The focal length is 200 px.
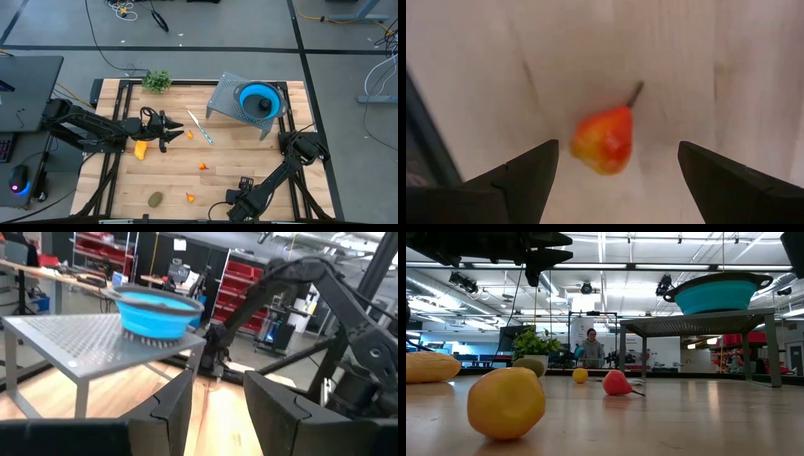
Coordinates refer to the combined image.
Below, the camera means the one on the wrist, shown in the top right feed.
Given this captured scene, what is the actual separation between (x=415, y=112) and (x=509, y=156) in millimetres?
51

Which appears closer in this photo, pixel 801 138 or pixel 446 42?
pixel 446 42

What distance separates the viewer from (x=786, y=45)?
0.099 m

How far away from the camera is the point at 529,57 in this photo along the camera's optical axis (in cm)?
9.6

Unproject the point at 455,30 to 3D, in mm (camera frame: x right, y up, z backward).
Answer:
(-68, 38, -91)

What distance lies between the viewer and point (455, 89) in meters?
0.099

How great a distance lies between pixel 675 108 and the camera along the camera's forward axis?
0.107 m

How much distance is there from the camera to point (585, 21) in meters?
0.093

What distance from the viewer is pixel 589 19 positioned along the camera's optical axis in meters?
0.092

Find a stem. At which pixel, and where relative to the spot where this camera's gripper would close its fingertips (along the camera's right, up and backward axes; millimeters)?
(635,94), offset (6, 28, 6)

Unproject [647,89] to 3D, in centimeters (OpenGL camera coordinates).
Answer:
(2.3, 1.2, -10.3)

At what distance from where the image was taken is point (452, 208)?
0.041 meters

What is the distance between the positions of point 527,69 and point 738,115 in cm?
11.4

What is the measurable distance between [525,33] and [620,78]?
0.050m

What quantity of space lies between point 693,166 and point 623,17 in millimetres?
75

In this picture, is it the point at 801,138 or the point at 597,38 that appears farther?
the point at 801,138

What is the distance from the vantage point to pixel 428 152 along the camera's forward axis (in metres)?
0.108
